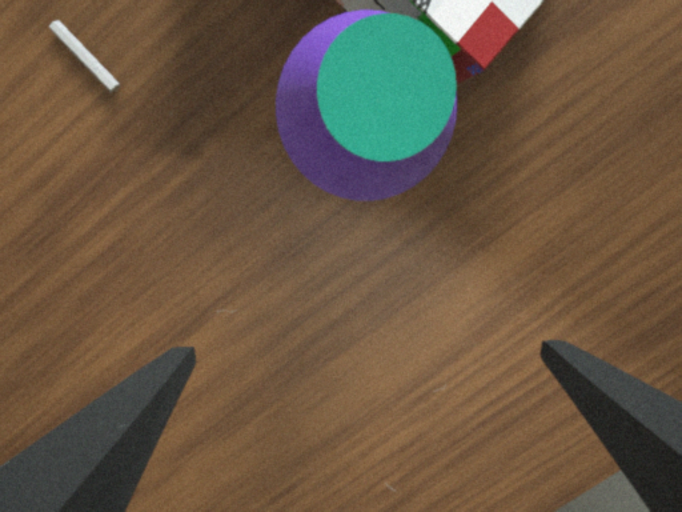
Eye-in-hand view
Which one is more in the foreground, the bottle @ (366, 104) or the surface at (604, 6)?
=> Of the bottle @ (366, 104) and the surface at (604, 6), the one in front from the camera's view is the bottle @ (366, 104).
What's the length of the vector from the bottle @ (366, 104) to the surface at (657, 67)?
=> From the bottle @ (366, 104) to the surface at (657, 67) it is 27.3 cm.
How far is the surface at (666, 79) from where the picture was taken?
=> The distance from the camera to the surface at (666, 79) is 27.7 cm.
